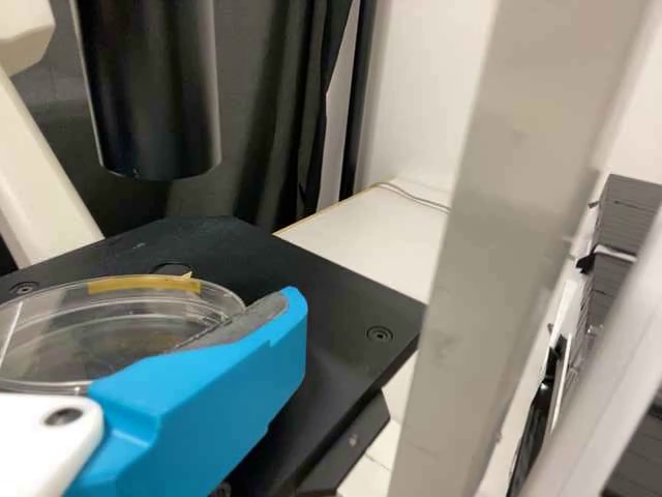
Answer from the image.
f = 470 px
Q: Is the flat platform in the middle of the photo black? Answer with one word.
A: Yes
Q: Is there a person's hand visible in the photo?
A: No, none is visible.
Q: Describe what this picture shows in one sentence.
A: A blue and white gripper holds a clear round dish with a piece of yellow tape on it over a black platform, with a black cylinder hanging above and a grey post in the foreground.
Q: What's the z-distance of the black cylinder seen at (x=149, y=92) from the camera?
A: roughly 149 mm
